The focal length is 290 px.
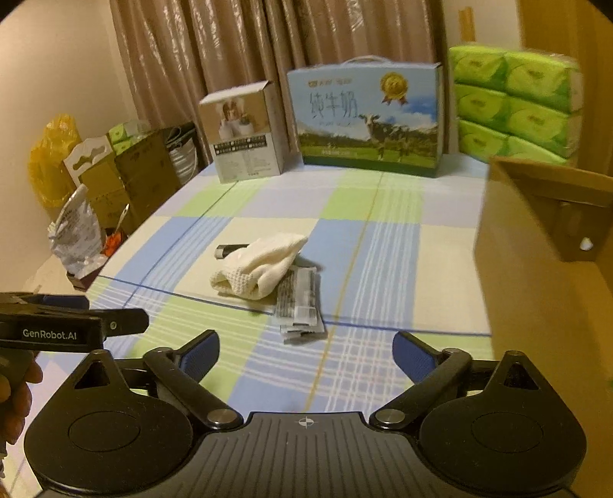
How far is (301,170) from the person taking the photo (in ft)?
1.859

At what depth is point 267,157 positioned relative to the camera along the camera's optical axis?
0.538 meters

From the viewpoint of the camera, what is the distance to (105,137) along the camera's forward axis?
117.3 centimetres

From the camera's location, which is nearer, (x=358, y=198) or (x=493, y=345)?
(x=493, y=345)

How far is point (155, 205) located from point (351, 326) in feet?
3.981

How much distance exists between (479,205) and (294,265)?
30.8 cm

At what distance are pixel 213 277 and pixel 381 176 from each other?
0.355 m

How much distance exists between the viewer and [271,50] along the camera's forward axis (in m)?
1.104

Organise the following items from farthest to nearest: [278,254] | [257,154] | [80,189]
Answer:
[80,189], [257,154], [278,254]

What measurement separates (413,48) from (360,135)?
993mm

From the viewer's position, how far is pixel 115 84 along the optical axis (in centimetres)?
133.3

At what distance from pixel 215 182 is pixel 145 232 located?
0.194 metres

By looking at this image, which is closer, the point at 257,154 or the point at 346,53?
the point at 257,154

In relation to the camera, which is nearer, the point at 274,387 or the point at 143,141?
the point at 274,387

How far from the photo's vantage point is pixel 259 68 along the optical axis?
47.50 inches

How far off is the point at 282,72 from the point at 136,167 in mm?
812

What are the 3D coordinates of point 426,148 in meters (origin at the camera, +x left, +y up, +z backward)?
(-0.207, 0.202, -0.437)

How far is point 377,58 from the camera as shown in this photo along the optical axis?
1.370 feet

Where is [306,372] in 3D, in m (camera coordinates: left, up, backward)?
(0.000, -0.096, -0.244)

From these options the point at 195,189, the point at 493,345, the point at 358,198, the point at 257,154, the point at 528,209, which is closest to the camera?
the point at 528,209

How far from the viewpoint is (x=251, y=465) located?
4.3 cm

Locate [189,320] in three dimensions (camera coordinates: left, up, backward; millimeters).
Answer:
(136, -65, -311)

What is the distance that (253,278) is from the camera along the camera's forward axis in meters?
0.288
